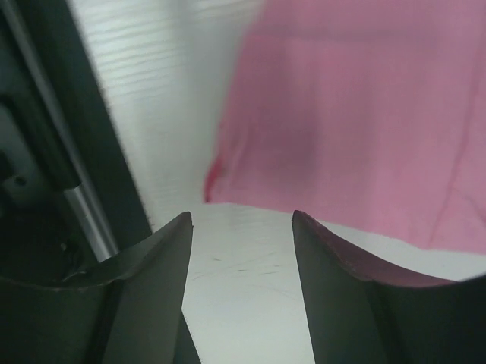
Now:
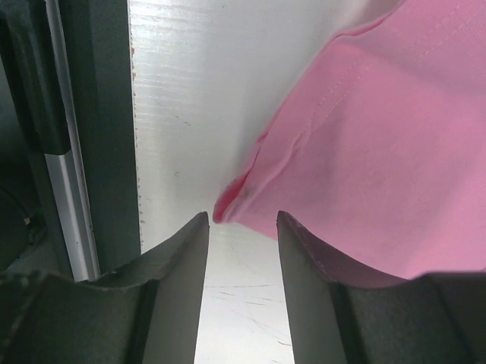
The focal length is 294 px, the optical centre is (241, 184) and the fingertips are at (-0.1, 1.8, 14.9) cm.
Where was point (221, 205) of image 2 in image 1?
[208, 188]
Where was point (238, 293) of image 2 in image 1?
[250, 267]
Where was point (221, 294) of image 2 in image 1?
[234, 271]
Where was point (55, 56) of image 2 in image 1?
[51, 114]
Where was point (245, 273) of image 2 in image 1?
[251, 245]
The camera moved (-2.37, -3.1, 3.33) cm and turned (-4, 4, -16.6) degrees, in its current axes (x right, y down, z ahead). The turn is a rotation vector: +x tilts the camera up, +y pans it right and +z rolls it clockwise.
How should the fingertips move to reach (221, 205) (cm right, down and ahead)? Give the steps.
In image 1: (208, 188)
Lens distortion: small
Without the rotation = (208, 188) rotated by (4, -4, 16.6) degrees = (190, 155)
Parallax in y = 155 − 205 = -50 px
Pixels from centre = 155 − 184 = -29 px
Depth = (focal length × move down − pixels from centre × move ahead) / parallax = (294 × (-3.1) − (-29) × 3.33) / (-50) = (-911.4 − (-96.57)) / (-50) = -814.83 / (-50) = 16.3 cm
Right of the camera = (x − centre x) × depth / focal length = (221 − 241) × 16.3 / 294 = -1.1 cm
Down from the camera = (y − centre y) × depth / focal length = (205 − 184) × 16.3 / 294 = 1.2 cm
Offset = (right, down, depth) − fingertips = (-1.1, 1.2, 16.3) − (-0.1, 1.8, 14.9) = (-1.0, -0.6, 1.4) cm
Between the fingers? maybe
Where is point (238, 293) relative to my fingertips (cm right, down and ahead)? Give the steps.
In image 1: (250, 267)
Lens distortion: small
Without the rotation = (250, 267) rotated by (4, -4, 16.6) degrees = (209, 242)
Parallax in y = 242 − 293 = -51 px
Pixels from centre = 242 − 184 = 58 px
Depth = (focal length × move down − pixels from centre × move ahead) / parallax = (294 × (-3.1) − 58 × 3.33) / (-51) = (-911.4 − 193.14) / (-51) = -1104.54 / (-51) = 21.7 cm
Right of the camera = (x − centre x) × depth / focal length = (238 − 241) × 21.7 / 294 = -0.2 cm
Down from the camera = (y − centre y) × depth / focal length = (293 − 184) × 21.7 / 294 = 8.0 cm
Offset = (right, down, depth) − fingertips = (-0.2, 8.0, 21.7) − (-0.1, 1.8, 14.9) = (-0.1, 6.2, 6.8) cm
Between the fingers? no
